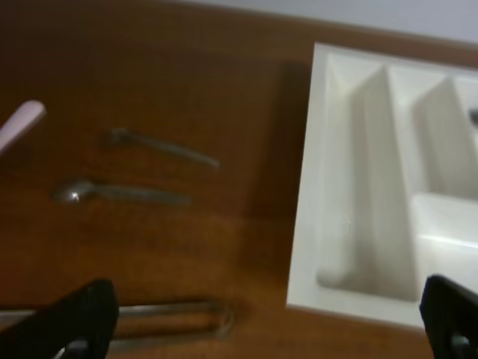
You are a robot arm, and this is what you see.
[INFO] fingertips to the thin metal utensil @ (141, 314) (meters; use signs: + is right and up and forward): [-0.096, -0.122, +0.099]
